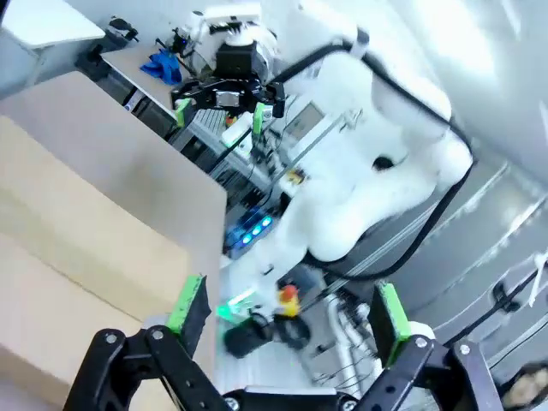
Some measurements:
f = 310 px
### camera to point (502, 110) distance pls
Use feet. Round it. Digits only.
7

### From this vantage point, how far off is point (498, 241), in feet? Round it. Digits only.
8

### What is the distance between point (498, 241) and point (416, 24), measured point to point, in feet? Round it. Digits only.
7

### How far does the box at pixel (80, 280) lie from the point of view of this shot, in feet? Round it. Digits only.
1

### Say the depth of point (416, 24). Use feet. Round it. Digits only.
8

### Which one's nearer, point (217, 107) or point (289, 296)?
point (217, 107)

